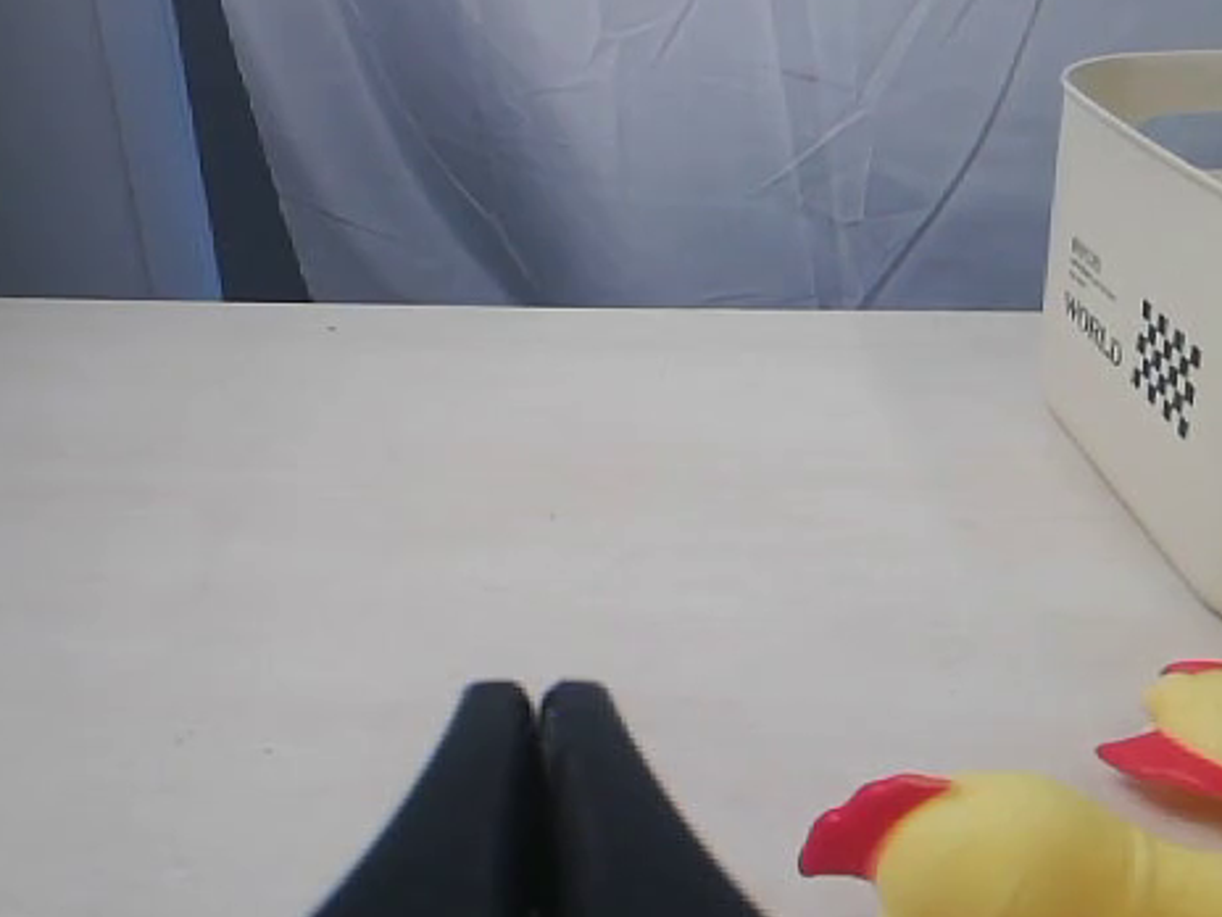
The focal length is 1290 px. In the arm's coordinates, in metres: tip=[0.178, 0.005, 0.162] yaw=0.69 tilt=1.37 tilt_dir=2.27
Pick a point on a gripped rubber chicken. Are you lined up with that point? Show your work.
Gripped rubber chicken: at (1012, 881)
Where the gripper would land if it went straight down: below the picture
Gap right in the picture ~ 0.106 m
Gap up in the picture ~ 0.111 m
Picture right, in the arm's axes = (cos(yaw), sin(yaw)) = (cos(0.69), sin(0.69)) = (0.771, 0.637)
Picture up, in the arm's axes = (-sin(yaw), cos(yaw)) = (-0.637, 0.771)
Move = gap right * picture right + gap up * picture up = 0.106 * (0.771, 0.637) + 0.111 * (-0.637, 0.771) = (0.011, 0.153) m
Goal = tip + move = (0.178, 0.005) + (0.011, 0.153) = (0.189, 0.158) m
Length of the move = sqrt(0.011**2 + 0.153**2) = 0.153 m
Lined up (within 0.02 m)? 0.153 >= 0.02, so no
